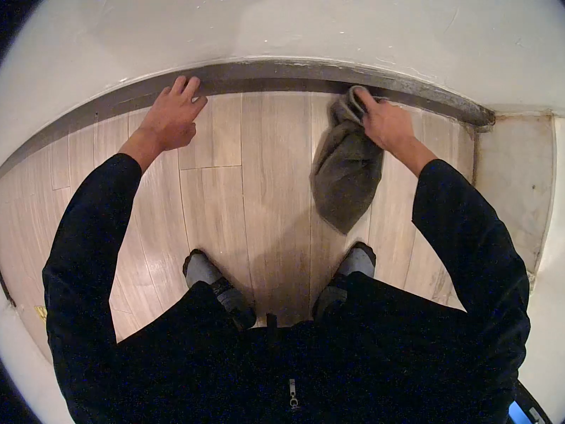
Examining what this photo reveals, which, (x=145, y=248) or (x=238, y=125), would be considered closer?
(x=238, y=125)

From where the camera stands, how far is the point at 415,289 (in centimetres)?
57.3

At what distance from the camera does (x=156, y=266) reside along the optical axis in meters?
0.51

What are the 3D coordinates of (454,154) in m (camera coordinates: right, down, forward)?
(0.489, -0.168, 0.466)

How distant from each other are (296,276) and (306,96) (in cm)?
43.1

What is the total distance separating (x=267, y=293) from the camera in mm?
541

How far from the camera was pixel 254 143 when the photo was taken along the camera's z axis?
1.476ft

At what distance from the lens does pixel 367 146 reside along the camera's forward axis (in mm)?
423

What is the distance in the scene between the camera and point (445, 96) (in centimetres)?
34.2

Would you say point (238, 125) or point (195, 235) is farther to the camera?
point (195, 235)

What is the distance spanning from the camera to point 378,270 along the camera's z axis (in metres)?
0.55

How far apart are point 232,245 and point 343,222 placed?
270 millimetres

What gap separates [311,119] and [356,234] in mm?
290

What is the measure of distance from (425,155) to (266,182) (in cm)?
32.6

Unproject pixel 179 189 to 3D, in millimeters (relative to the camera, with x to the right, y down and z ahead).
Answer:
(-242, -51, 468)

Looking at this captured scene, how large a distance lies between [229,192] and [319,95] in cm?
29.5

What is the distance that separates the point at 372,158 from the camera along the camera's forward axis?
17.03 inches

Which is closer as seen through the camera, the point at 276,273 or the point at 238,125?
the point at 238,125

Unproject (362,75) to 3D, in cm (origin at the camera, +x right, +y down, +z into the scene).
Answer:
(15.2, -26.9, 34.6)

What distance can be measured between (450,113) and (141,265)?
3.201 ft

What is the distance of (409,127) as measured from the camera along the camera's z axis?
1.105 feet
